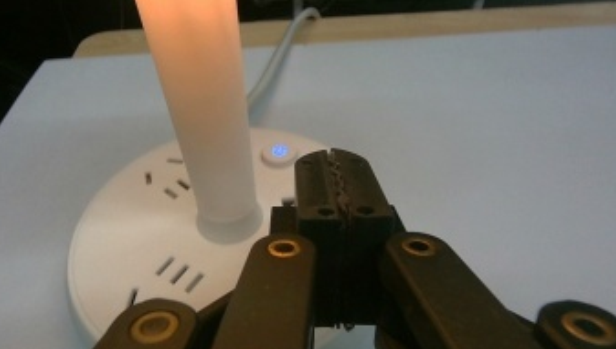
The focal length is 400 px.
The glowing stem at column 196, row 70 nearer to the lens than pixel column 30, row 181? Yep
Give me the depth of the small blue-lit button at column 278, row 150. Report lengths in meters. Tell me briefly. About 0.176 meters.
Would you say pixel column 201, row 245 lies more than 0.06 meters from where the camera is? Yep
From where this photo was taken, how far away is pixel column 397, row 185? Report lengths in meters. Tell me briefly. 0.207 meters, roughly.
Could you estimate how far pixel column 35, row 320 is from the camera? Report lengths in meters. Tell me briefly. 0.151 meters or so.
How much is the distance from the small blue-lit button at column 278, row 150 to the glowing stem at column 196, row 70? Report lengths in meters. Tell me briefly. They're about 0.083 meters apart.
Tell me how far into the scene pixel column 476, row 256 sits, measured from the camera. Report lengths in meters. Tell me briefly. Roughly 0.176 meters from the viewpoint.
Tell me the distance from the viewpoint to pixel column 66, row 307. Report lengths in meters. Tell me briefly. About 0.155 meters.
